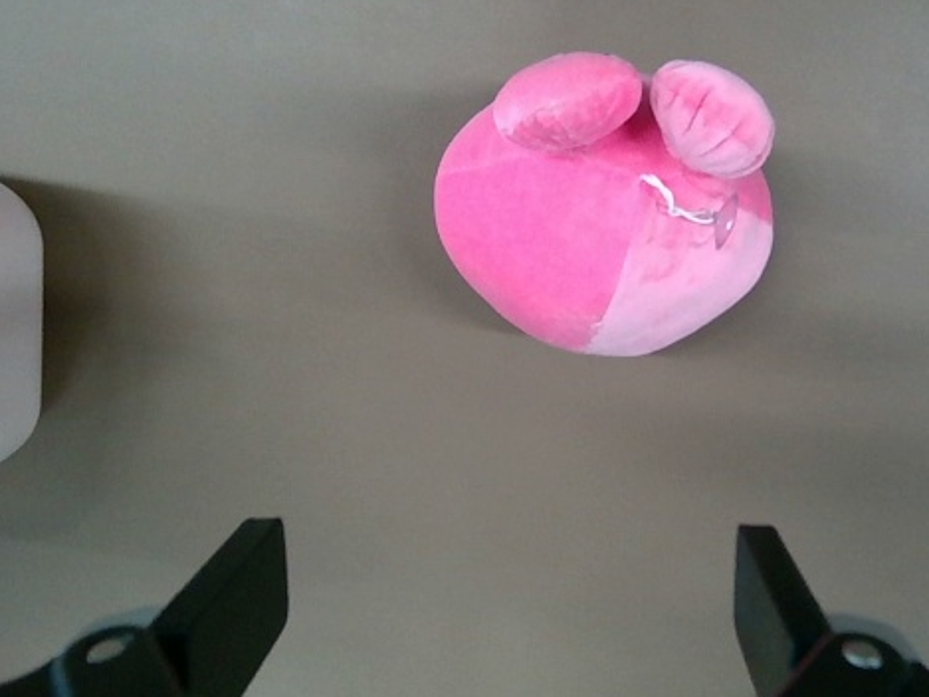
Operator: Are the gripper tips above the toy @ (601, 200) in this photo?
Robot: No.
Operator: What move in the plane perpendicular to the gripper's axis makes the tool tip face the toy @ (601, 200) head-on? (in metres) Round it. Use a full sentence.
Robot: The in-plane displacement between the gripper axis and the toy @ (601, 200) amounts to 0.03 meters to the right and 0.07 meters up.
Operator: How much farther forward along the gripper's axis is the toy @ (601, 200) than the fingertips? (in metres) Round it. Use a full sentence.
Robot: The toy @ (601, 200) lies ahead of the gripper tips, along the gripper axis, by 0.19 meters.
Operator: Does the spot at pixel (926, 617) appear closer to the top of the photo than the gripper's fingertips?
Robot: No.
